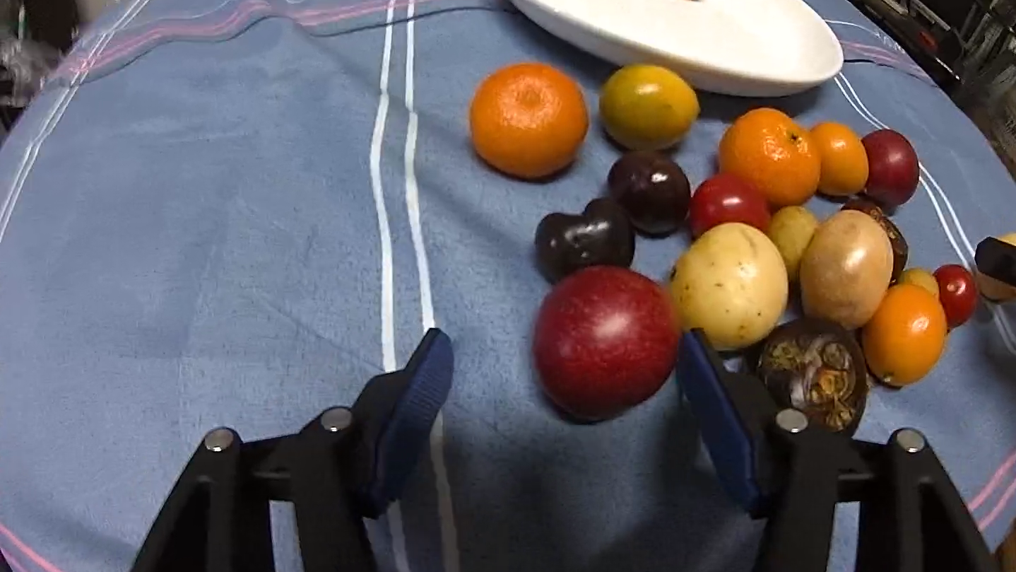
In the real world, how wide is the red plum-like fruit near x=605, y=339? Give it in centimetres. 3.7 centimeters
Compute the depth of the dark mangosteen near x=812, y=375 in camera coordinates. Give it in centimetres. 10.8 centimeters
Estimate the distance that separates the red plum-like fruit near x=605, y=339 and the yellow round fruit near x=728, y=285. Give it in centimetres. 4.0 centimeters
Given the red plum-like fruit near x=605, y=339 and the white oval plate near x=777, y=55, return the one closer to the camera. The red plum-like fruit
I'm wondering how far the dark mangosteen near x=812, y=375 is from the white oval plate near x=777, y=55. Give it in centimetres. 24.3 centimeters
